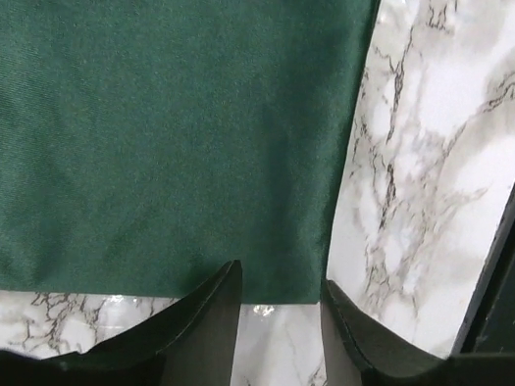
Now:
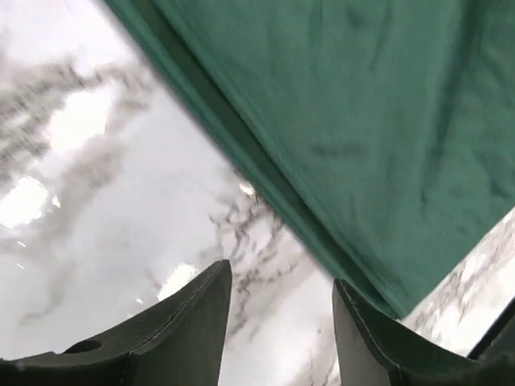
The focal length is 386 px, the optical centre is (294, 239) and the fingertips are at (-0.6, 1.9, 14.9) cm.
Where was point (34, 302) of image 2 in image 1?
out of view
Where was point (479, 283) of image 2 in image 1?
[419, 263]
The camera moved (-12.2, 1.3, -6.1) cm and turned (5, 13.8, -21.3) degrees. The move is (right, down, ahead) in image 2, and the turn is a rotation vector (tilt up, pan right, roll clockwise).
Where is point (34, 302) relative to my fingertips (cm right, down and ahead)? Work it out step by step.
In image 1: out of view, so can't triangulate
Estimated depth ≈ 16.7 cm
Right of the camera ≈ -11.4 cm
Down from the camera ≈ 2.7 cm
Offset = (right, down, depth) - fingertips = (-11.4, 2.7, 16.7) - (-0.6, 1.9, 14.9) = (-10.8, 0.8, 1.8) cm
Is that point where the fingertips would close? no
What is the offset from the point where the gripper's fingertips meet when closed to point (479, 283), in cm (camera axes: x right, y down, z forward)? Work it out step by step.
In image 1: (419, 263)
Lens distortion: small
Corrected for the turn = (419, 263) rotated by (-5, -13.8, 21.3) degrees = (302, 321)
Shift in x = 302 - 479 = -177 px
Pixels from centre = 302 - 294 = 8 px
Depth = (focal length × move right - pixels from centre × move ahead) / shift = (386 × (-12.2) - 8 × (-6.1)) / (-177) = (-4709.2 - (-48.8)) / (-177) = -4660.4 / (-177) = 26.3 cm
Right of the camera = (x - centre x) × depth / focal length = (479 - 294) × 26.3 / 386 = 12.6 cm
Down from the camera = (y - centre y) × depth / focal length = (283 - 239) × 26.3 / 386 = 3.0 cm
Offset = (right, down, depth) - fingertips = (12.6, 3.0, 26.3) - (-0.6, 1.9, 14.9) = (13.2, 1.1, 11.4) cm
Is that point where the fingertips would close? no
